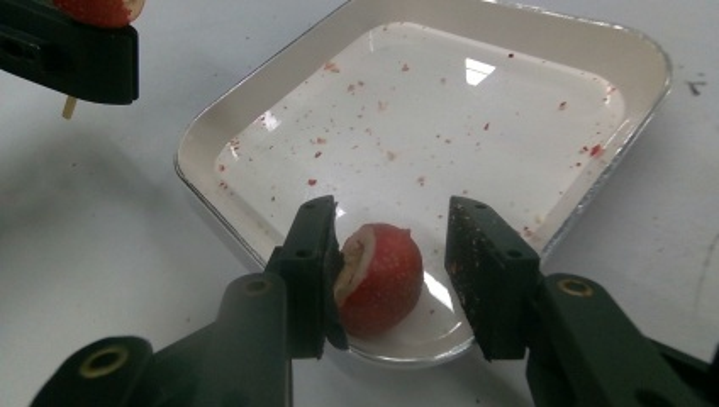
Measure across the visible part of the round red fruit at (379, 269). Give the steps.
Physical size ≈ 2.5 cm
Edges: (379, 224), (379, 333)
Apparent size = 333 − 224 = 109 px
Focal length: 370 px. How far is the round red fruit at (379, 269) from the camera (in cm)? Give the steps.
Distance = focal length × physical size ÷ apparent size = 370 × 2.5 ÷ 109 = 8.5 cm
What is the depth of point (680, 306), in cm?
9.7
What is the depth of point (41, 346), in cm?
14.0
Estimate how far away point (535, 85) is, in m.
0.15
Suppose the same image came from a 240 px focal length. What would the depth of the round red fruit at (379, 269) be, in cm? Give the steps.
Distance = focal length × physical size ÷ apparent size = 240 × 2.5 ÷ 109 = 5.5 cm
